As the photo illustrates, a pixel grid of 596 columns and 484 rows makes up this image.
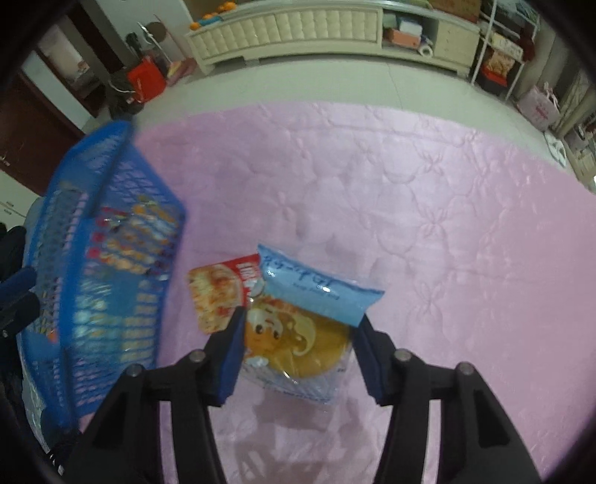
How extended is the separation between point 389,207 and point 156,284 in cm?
22.3

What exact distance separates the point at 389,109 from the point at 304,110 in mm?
103

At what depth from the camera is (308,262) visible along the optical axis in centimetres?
18.4

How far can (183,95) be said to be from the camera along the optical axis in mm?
1053

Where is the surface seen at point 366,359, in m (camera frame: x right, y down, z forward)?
(0.026, 0.041, 0.078)

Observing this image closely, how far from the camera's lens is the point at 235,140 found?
238mm

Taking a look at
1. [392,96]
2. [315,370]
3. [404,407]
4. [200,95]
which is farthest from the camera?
[200,95]

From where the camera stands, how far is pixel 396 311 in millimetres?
162

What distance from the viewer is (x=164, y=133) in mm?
273

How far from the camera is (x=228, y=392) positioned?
0.216ft

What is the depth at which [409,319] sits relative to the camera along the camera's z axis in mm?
158

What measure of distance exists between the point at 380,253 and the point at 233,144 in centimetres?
19.9

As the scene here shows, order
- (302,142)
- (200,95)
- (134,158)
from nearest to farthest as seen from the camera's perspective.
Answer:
1. (134,158)
2. (302,142)
3. (200,95)

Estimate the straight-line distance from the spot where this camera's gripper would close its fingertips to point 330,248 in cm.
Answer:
7.2

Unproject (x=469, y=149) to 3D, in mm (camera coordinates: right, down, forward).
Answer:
(199, -122, 191)

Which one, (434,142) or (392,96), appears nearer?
(434,142)

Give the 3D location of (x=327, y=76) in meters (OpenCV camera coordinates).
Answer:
(0.137, -0.883, 0.879)

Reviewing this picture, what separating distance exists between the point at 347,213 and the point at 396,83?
3.622 ft

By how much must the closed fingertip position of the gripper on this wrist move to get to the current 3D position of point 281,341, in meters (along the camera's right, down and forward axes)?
(-0.009, 0.002, -0.035)

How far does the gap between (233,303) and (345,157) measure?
171mm

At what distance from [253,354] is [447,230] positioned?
0.603ft

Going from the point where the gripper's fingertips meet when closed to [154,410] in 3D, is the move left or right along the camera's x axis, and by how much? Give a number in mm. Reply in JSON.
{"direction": "left", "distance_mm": 49}

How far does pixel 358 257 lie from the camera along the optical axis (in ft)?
0.59

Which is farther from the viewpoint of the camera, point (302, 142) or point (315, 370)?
point (302, 142)

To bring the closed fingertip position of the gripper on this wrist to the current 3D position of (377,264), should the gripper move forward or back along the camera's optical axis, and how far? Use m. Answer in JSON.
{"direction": "forward", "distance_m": 0.046}

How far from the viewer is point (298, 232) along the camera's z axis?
7.59 inches
